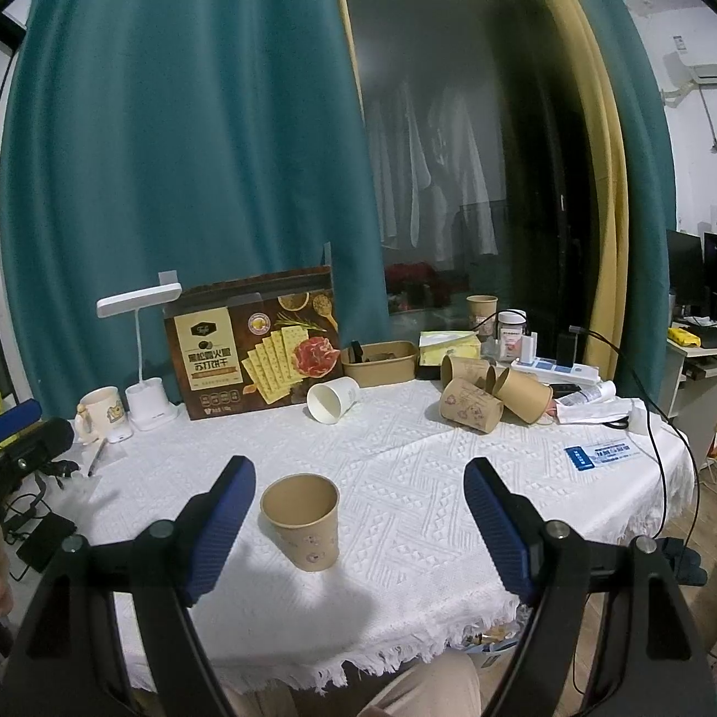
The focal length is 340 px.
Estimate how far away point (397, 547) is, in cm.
32.0
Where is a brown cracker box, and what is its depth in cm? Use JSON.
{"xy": [249, 344], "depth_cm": 60.7}
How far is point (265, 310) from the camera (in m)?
0.593
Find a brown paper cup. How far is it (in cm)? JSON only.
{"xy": [298, 504], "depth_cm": 32.2}
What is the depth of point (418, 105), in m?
1.038
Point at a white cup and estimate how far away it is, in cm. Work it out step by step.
Pixel: (329, 399)
Edge pixels: (317, 384), (347, 410)
Span in pixels = sqrt((347 - 317)**2 + (410 - 384)**2) = 40 px
Actual span ~ 6.7 cm
Distance = focal length * actual span / span in pixels = 340 * 6.7 / 40 = 57.0 cm
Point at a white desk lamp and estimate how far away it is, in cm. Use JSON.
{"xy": [151, 409], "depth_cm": 62.4}
